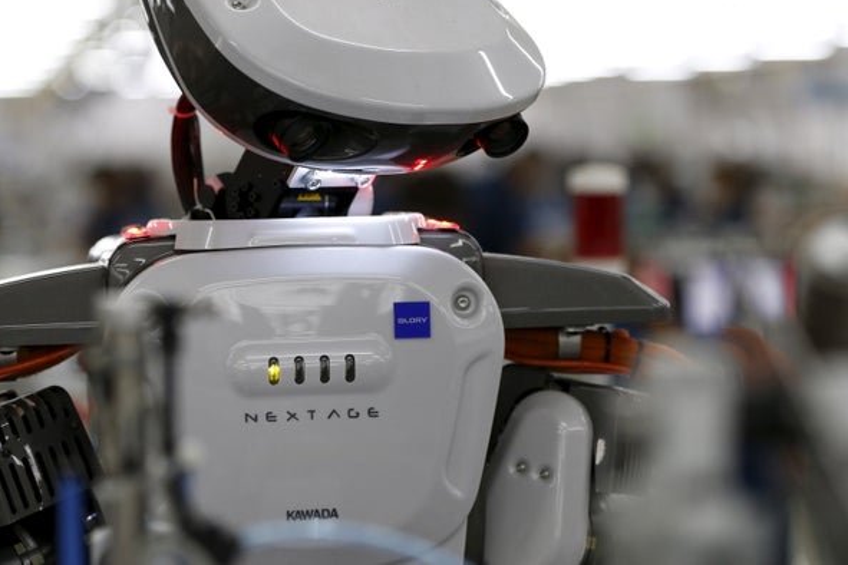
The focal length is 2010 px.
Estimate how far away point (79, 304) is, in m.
1.660
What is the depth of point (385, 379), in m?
1.632
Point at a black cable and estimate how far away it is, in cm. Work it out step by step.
Position in the image: (167, 442)
Edge pixels: (155, 307), (218, 562)
Size in pixels = √((218 − 155)² + (562 − 307)²) = 263 px
Actual size ≈ 17.7 cm
Depth = focal length × actual size / size in pixels = 2010 × 17.7 / 263 = 135.3 cm
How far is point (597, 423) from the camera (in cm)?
177.0
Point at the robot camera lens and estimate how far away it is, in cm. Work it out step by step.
Position in the image: (299, 135)
Edge pixels: (270, 138), (330, 132)
Size in pixels = √((330 − 270)² + (138 − 132)²) = 60 px
Actual size ≈ 4.8 cm
Depth = focal length × actual size / size in pixels = 2010 × 4.8 / 60 = 160.8 cm
